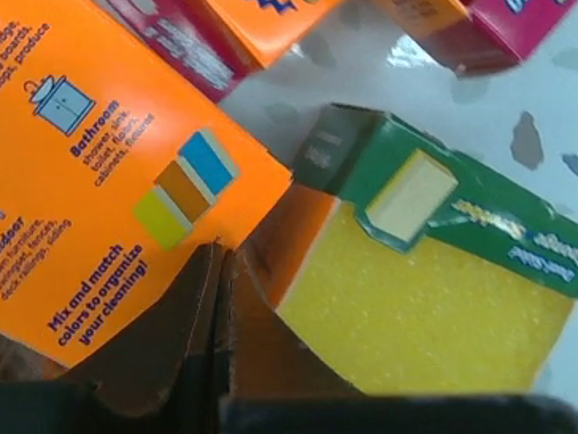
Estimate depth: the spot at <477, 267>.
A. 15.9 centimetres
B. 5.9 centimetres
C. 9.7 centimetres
A.
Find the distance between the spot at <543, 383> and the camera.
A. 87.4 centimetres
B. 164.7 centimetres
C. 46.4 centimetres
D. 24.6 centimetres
D.
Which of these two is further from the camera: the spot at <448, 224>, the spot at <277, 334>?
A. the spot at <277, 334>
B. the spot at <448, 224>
B.
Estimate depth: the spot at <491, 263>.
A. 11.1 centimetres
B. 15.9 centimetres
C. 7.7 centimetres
B.
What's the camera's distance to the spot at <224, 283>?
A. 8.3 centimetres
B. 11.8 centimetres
B.
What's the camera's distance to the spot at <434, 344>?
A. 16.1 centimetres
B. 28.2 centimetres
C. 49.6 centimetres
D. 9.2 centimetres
A.
